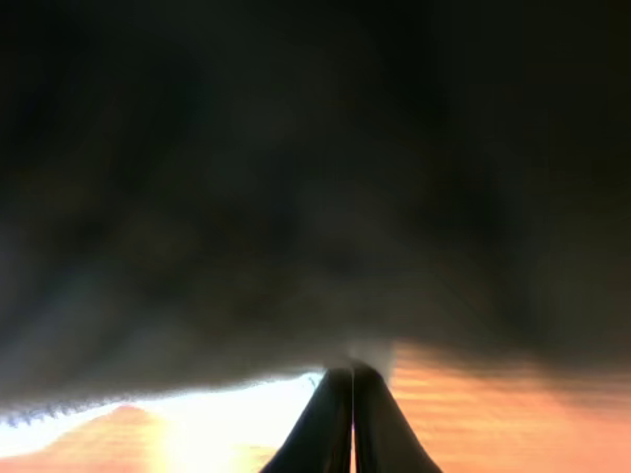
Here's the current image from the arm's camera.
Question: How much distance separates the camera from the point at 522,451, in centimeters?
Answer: Approximately 18.7 cm.

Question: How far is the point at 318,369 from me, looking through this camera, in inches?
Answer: Approximately 5.9 in.

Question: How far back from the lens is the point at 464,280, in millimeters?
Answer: Approximately 132 mm.

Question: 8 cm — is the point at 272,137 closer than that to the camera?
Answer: No.

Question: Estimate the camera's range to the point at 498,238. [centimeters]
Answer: Approximately 12.4 cm.

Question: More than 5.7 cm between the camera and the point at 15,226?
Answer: Yes.

